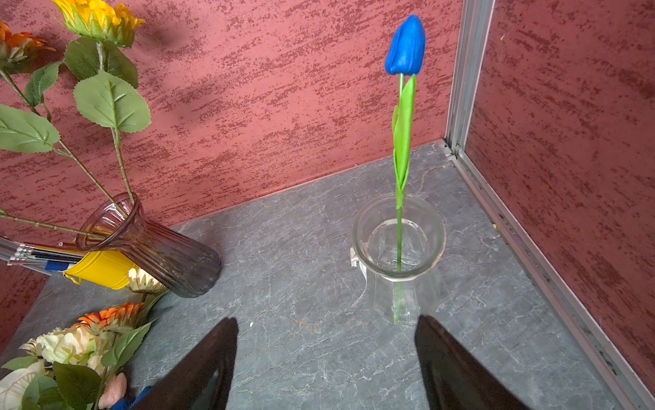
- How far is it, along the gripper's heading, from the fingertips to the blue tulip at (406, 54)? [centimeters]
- 16.9 centimeters
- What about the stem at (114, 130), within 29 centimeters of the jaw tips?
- no
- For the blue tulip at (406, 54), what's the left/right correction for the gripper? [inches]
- right 2.7 inches
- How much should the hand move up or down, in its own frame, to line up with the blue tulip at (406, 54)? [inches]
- up 4.1 inches
